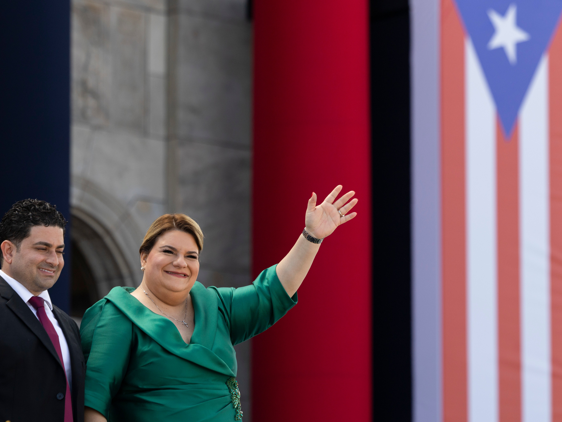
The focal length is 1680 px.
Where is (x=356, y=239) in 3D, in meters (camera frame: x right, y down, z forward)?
(0.60, 0.23, 13.32)

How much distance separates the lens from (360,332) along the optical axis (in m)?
13.1

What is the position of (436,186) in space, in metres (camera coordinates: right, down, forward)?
(1.23, -0.19, 13.32)

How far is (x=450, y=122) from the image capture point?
527 inches

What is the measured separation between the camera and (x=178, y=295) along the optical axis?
6.20 metres

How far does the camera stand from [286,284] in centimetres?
649

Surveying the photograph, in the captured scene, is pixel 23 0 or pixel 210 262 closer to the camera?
pixel 23 0

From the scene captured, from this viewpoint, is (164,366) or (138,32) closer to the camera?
(164,366)

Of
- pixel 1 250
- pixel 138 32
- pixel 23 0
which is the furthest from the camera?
pixel 138 32

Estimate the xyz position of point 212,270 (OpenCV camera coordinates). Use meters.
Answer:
(-0.62, 0.53, 15.14)

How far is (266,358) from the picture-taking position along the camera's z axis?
13.3m

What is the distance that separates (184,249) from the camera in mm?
6115

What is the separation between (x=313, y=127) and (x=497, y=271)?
1.89 m

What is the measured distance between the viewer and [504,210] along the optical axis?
12963 mm

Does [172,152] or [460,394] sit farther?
[172,152]

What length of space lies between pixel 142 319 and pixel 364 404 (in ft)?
23.5

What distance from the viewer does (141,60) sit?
1501 centimetres

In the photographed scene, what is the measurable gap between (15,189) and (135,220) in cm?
593

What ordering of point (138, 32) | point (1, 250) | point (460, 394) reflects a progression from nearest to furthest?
1. point (1, 250)
2. point (460, 394)
3. point (138, 32)

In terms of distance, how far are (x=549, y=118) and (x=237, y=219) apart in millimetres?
3624

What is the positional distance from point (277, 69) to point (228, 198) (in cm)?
206

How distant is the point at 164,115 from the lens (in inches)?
598

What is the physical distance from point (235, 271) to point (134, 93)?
189cm
